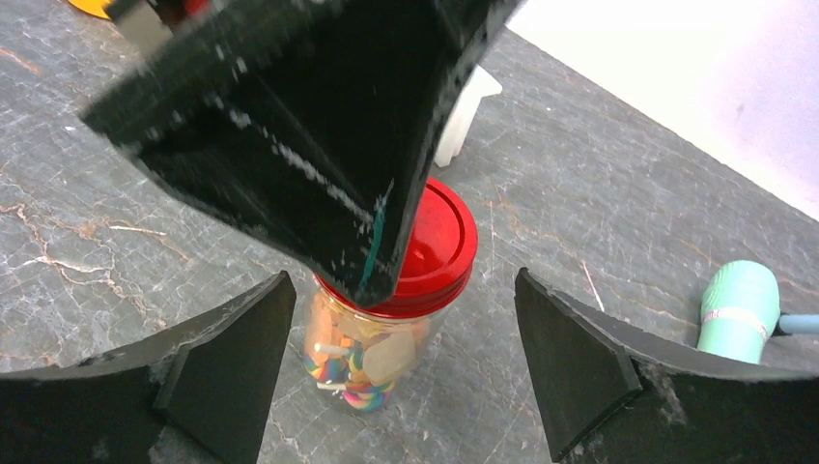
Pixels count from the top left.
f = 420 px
In which lateral direction, left or right, does the mint-green tube sit relative to the gripper? Reply in plain English. -> My answer: right.
In which lateral direction, left or right, does the jar sit relative to the gripper? Reply in plain English. -> My answer: left.
In which lateral direction, left or right, does the red lid seen at x=441, y=248 sit relative to the gripper? Reply in plain English. -> My answer: right.
